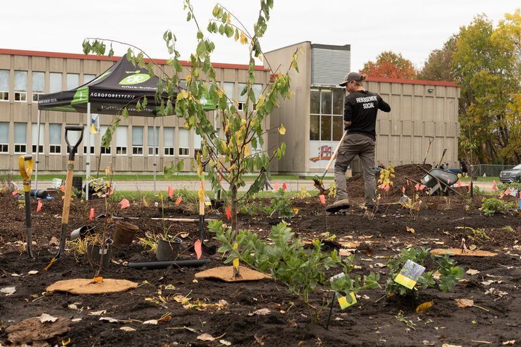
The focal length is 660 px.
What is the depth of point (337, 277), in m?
3.55
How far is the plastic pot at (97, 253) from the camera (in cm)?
540.2
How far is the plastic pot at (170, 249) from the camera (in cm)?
558.2
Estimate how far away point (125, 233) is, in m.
6.34
